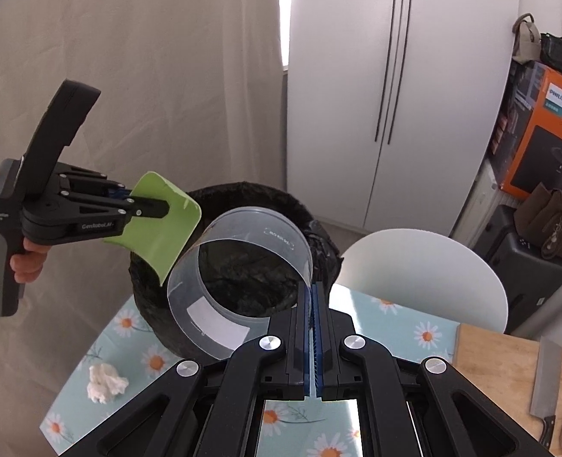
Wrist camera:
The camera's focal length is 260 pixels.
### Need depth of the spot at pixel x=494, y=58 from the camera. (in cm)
62 cm

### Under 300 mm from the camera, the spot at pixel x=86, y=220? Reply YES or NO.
YES

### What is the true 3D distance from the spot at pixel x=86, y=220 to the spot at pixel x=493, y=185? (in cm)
121 cm

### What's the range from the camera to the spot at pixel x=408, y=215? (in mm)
1318 mm

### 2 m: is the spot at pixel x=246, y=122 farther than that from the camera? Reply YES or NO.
NO

